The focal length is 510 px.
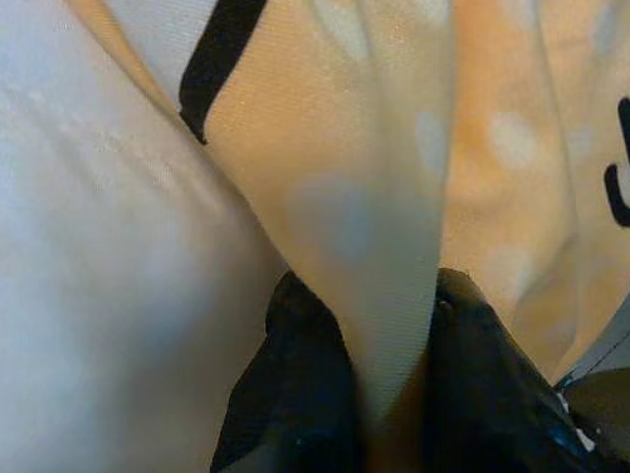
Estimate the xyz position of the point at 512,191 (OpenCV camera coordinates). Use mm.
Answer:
(40, -9, 103)

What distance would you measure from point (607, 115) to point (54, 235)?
4.94 inches

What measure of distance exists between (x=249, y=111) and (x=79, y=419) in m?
0.060

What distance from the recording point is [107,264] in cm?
8.7

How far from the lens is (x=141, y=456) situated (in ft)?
0.300

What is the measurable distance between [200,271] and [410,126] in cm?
4.4

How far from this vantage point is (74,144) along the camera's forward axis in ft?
0.276

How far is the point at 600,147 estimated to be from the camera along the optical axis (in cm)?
12.6

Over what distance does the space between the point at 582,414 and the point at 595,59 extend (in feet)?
1.077

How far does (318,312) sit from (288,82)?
0.030 meters

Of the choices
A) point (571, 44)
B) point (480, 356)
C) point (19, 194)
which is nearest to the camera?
point (480, 356)

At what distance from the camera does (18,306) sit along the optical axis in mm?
83

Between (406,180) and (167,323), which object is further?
(167,323)

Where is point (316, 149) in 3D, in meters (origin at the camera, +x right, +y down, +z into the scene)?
(0.000, -0.011, 0.065)

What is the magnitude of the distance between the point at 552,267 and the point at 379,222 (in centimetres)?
6.6

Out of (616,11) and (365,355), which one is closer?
(365,355)

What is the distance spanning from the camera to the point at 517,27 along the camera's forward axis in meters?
0.099

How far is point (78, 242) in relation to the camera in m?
0.085

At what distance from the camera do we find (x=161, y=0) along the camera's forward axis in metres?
0.068

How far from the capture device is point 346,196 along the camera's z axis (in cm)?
6.5

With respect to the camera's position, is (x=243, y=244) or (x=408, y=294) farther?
(x=243, y=244)

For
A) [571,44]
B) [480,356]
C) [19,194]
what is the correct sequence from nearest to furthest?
[480,356]
[19,194]
[571,44]

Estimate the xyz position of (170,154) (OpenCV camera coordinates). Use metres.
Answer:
(-0.024, -0.013, 0.086)
